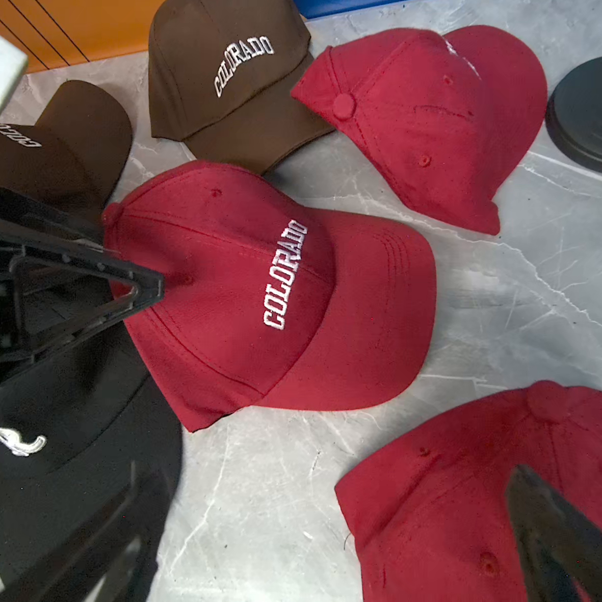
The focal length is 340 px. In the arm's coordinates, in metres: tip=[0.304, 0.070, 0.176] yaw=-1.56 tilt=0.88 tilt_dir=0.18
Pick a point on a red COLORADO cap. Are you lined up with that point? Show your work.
Red COLORADO cap: pixel (423, 505)
Spot straight below the gripper: (375, 464)
Offset right in the image ≈ 0.025 m
Offset up in the image ≈ -0.016 m
Image right, in the arm's axes = (cos(yaw), sin(yaw)) = (cos(-1.56), sin(-1.56)) = (0.011, -1.000)
Image up, in the arm's axes = (-sin(yaw), cos(yaw)) = (1.000, 0.011)
Move = offset right · image right + offset up · image up = 0.025 · (0.011, -1.000) + (-0.016) · (1.000, 0.011) = (-0.016, -0.025) m
New position = tip + move = (0.304, 0.070) + (-0.016, -0.025) = (0.288, 0.045) m
Distance to move = √((-0.016)² + (-0.025)²) = 0.030 m
Lined up (within 0.02 m)? 0.030 ≥ 0.02, so no
